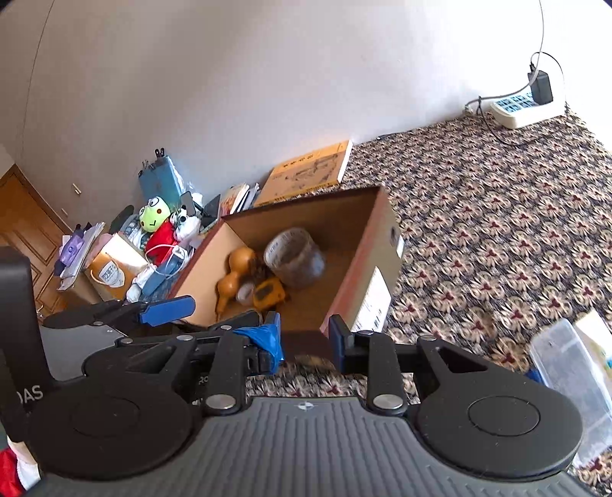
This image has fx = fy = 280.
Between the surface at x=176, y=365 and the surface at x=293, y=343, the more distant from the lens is the surface at x=293, y=343.
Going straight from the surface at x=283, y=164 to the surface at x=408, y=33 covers 492 millimeters.
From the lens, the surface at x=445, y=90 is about 504 millimeters away.
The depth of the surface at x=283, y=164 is 789 millimeters.
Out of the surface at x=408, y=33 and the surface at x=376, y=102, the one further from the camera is the surface at x=376, y=102.
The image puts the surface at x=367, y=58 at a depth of 510 millimeters.
